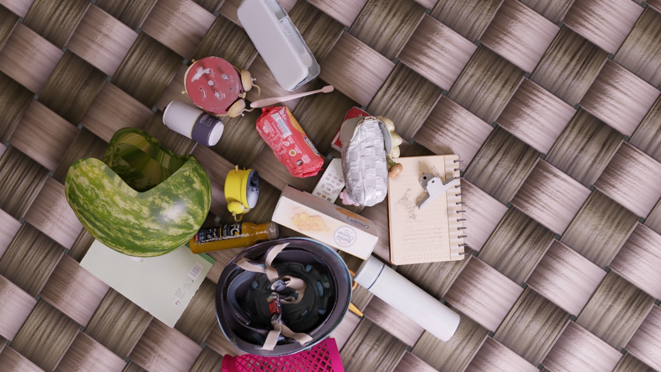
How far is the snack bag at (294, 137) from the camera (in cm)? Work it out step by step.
Edges: (264, 107), (312, 176)
True size ≈ 17.5 cm
Size in pixels = √((312 - 264)² + (176 - 107)²) = 84 px
Focal length ≈ 470 px
Depth = focal length × true size / size in pixels = 470 × 17.5 / 84 = 97.9 cm
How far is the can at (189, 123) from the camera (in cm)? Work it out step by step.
Edges: (164, 110), (221, 137)
True size ≈ 13.4 cm
Size in pixels = √((221 - 164)² + (137 - 110)²) = 63 px
Depth = focal length × true size / size in pixels = 470 × 13.4 / 63 = 100.0 cm
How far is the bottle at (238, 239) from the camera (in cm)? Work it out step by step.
Edges: (188, 243), (278, 229)
True size ≈ 19.5 cm
Size in pixels = √((278 - 188)² + (243 - 229)²) = 91 px
Depth = focal length × true size / size in pixels = 470 × 19.5 / 91 = 100.7 cm
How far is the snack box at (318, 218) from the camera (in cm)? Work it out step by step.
Edges: (277, 201), (375, 244)
True size ≈ 21.7 cm
Size in pixels = √((375 - 277)² + (244 - 201)²) = 107 px
Depth = focal length × true size / size in pixels = 470 × 21.7 / 107 = 95.3 cm
